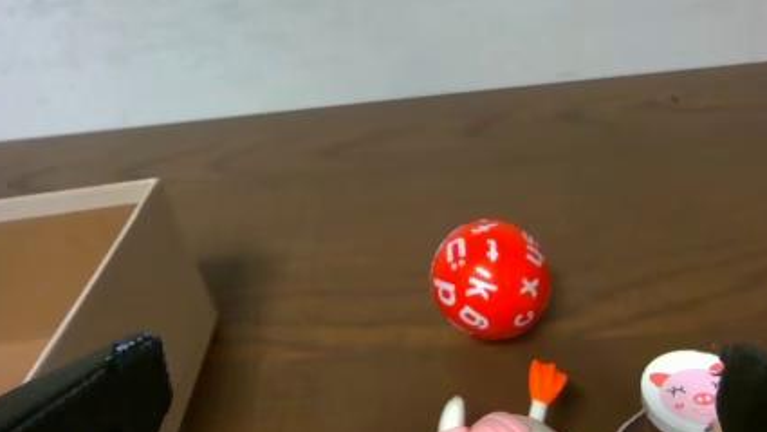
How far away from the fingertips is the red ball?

0.191 m

